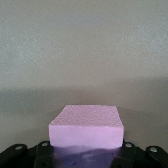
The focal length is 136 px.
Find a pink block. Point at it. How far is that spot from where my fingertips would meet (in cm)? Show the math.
Where the fingertips would meet: at (90, 136), depth: about 16.4 cm
Pink block: at (86, 128), depth: about 10.4 cm
Ahead = object depth - fingertip depth = 10.4 - 16.4 = -6.0 cm
Right of the fingertips: about 0.1 cm
Down from the fingertips: about -2.9 cm
Total distance = sqrt(ahead^2 + right^2 + down^2) = sqrt((-6.0)^2 + 0.1^2 + (-2.9)^2) = 6.7 cm
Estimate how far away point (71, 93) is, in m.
0.160
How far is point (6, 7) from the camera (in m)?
0.149
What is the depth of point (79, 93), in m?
0.160
